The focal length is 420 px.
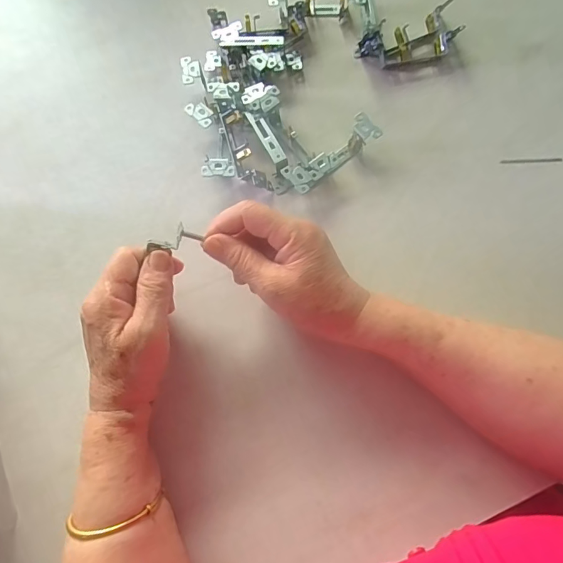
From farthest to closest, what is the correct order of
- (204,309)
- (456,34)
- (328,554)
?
(456,34) > (204,309) > (328,554)

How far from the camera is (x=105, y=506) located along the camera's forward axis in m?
0.295

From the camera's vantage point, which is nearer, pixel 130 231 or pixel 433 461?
pixel 433 461

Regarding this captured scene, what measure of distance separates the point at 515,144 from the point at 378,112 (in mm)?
141

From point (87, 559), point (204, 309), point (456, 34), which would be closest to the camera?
point (87, 559)

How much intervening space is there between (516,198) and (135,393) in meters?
0.392

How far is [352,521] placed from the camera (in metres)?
0.340

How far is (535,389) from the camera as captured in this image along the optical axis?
0.293m

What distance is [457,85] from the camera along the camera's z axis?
0.446m

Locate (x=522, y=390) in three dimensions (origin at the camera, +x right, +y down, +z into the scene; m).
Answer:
(0.173, 0.078, 0.294)

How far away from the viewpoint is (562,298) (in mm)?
384

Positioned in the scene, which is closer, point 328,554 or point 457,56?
point 328,554

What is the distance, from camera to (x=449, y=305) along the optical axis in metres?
0.389

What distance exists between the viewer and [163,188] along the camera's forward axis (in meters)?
0.437

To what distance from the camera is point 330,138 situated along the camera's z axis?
0.437 m

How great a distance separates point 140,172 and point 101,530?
324 mm

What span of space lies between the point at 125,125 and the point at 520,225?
16.60 inches

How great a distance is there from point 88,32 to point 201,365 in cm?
41.2

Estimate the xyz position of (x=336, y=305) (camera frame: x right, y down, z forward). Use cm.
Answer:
(4.1, 1.8, 31.1)

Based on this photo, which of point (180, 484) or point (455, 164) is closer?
point (180, 484)

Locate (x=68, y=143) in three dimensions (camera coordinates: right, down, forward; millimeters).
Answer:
(-227, -148, 457)

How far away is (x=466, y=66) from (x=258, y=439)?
44.3 centimetres

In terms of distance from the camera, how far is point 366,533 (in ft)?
1.107
